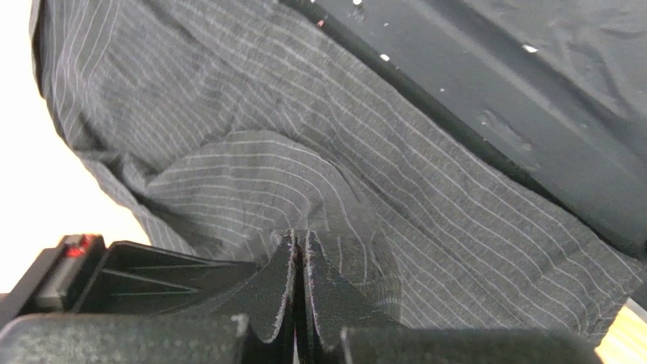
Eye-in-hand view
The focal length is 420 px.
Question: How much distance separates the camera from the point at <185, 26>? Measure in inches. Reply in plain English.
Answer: 15.7 inches or so.

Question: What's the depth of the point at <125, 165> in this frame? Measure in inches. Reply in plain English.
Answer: I'd estimate 20.6 inches.

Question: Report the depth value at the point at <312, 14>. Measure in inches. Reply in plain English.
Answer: 13.0 inches from the camera.

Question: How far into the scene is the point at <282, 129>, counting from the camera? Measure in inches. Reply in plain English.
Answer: The depth is 15.0 inches.

